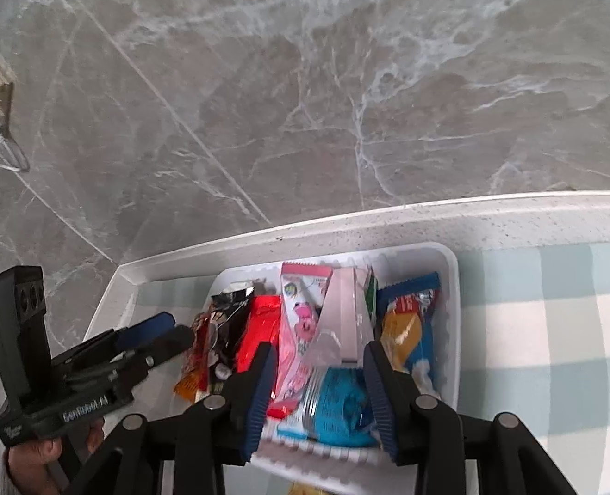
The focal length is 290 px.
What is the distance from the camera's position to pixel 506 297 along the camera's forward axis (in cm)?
18.1

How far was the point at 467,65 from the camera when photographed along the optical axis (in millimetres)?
118

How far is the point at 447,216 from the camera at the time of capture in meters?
0.202

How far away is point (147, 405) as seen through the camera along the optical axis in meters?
0.309

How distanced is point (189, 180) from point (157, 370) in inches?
10.94

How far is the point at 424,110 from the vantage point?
0.154 m

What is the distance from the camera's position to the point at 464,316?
0.631 ft

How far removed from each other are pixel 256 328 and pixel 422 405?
182 mm

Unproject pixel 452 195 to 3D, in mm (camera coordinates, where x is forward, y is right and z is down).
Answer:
(202, 120, -44)

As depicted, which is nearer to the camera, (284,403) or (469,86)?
(469,86)

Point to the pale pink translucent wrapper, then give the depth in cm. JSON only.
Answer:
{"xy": [345, 317], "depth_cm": 19.6}

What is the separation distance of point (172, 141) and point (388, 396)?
0.255 meters

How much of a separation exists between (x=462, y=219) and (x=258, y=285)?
0.706 feet

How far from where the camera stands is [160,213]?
0.326 m

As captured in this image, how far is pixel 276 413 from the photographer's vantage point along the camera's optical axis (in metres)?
0.189

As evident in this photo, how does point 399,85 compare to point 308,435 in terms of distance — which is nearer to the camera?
point 399,85

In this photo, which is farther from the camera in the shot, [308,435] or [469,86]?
[308,435]

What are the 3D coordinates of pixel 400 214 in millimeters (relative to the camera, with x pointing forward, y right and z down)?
(224, 79, -29)
